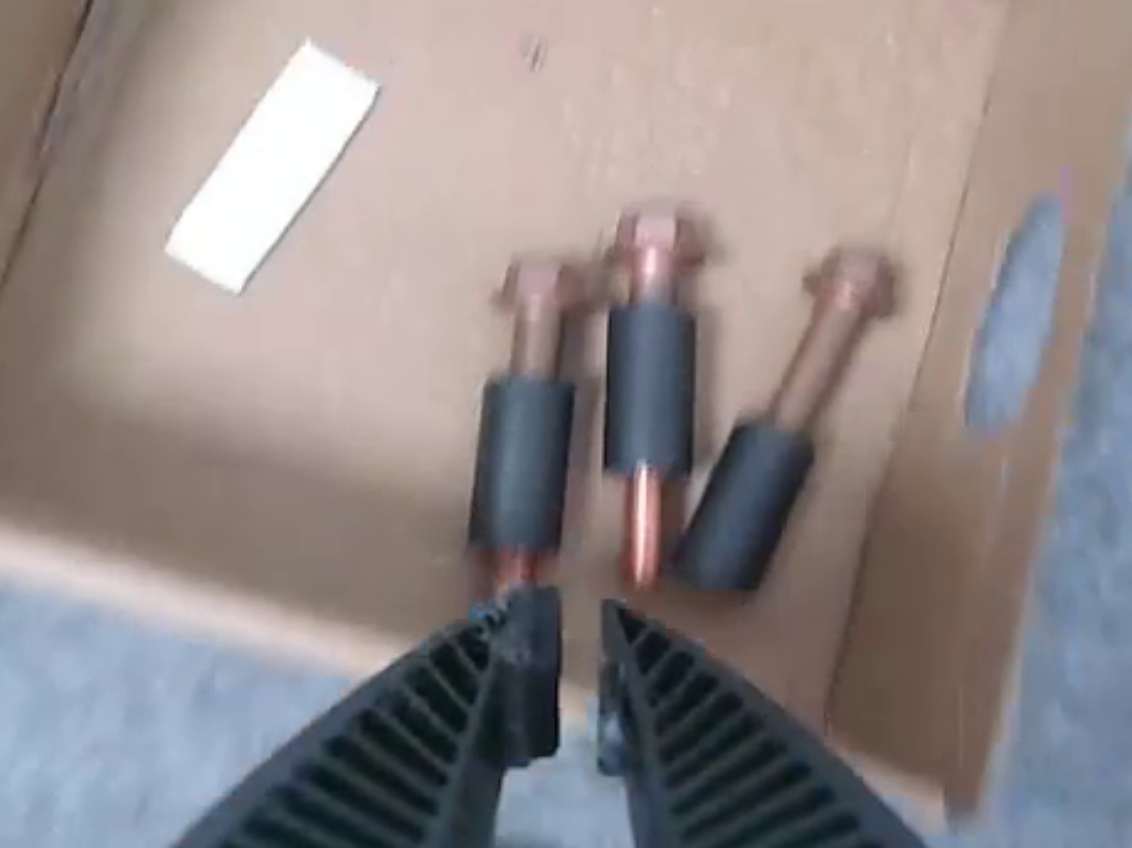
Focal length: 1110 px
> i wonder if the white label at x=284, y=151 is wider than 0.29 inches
Yes
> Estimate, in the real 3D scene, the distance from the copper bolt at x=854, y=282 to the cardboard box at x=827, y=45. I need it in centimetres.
About 6.0 centimetres apart.
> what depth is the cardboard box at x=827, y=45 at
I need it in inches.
Around 9.8 inches.
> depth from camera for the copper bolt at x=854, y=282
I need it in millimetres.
225 millimetres from the camera.
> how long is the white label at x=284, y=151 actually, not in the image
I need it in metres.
It's about 0.052 metres long.
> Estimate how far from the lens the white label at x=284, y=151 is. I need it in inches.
Estimated at 8.9 inches.
